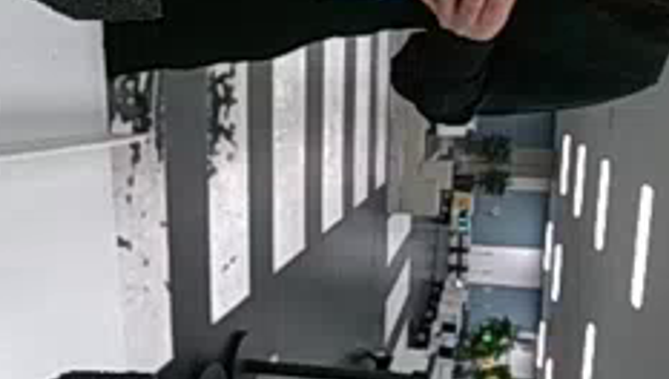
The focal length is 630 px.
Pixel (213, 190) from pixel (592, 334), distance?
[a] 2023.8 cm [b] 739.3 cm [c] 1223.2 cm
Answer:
[b] 739.3 cm
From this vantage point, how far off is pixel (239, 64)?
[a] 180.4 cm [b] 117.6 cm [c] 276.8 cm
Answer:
[c] 276.8 cm
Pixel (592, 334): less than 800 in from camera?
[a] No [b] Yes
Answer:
[b] Yes
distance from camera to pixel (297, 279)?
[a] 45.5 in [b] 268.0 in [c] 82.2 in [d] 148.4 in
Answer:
[d] 148.4 in
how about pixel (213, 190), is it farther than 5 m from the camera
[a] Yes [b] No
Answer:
[b] No
